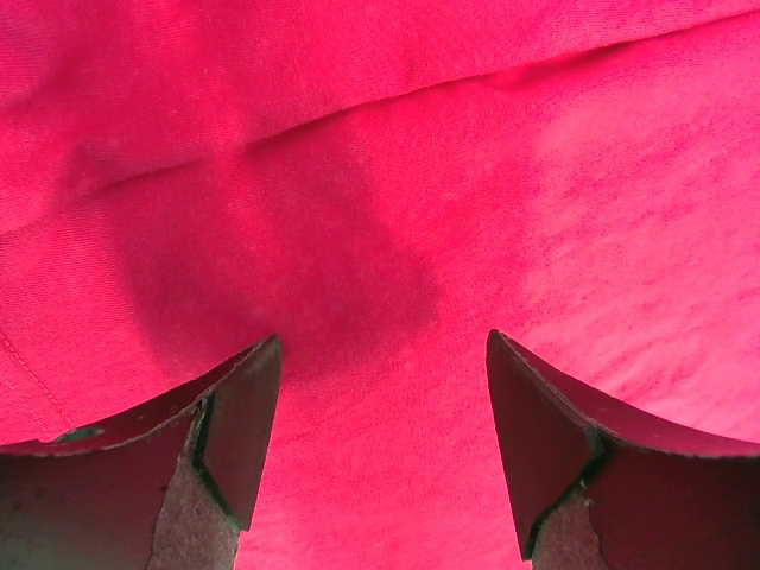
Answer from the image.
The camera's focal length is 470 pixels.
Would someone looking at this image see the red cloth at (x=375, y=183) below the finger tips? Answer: No.
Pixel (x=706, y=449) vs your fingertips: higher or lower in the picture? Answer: Lower.
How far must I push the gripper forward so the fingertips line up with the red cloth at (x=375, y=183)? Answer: 1.2 in.
